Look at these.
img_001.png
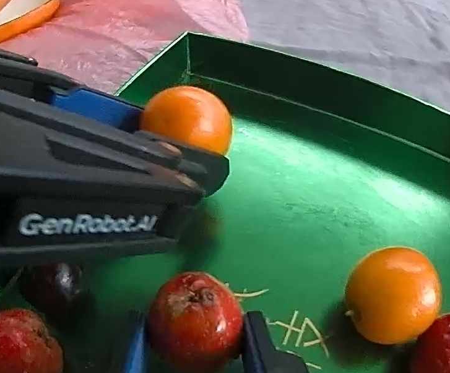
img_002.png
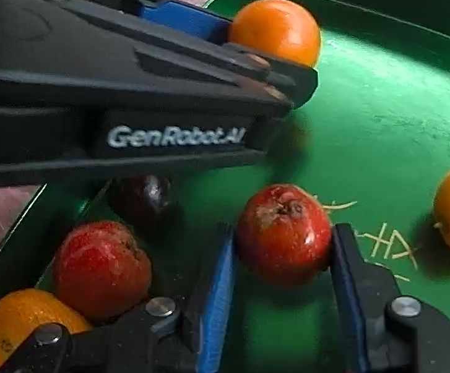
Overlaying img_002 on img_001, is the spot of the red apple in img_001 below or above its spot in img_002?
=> Below.
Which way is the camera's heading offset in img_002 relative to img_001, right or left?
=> Left.
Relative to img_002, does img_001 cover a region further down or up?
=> Up.
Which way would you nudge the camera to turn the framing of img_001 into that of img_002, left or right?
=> Left.
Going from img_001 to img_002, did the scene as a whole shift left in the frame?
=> No.
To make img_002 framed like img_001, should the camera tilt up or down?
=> Up.
